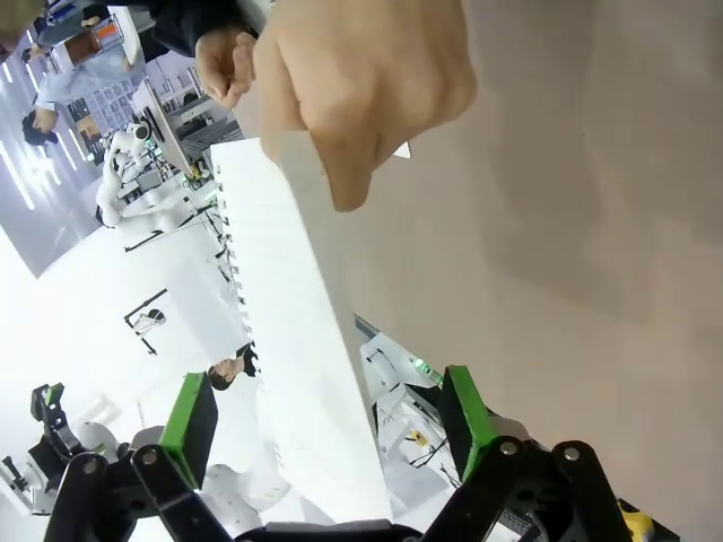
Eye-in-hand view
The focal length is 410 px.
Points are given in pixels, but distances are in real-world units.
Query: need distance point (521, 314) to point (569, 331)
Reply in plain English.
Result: 0.06 meters or so.
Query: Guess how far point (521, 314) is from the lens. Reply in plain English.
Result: I'd say 0.35 meters.
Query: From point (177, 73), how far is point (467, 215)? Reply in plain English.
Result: About 3.96 meters.
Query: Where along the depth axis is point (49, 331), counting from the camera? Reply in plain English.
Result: Estimated at 2.73 meters.
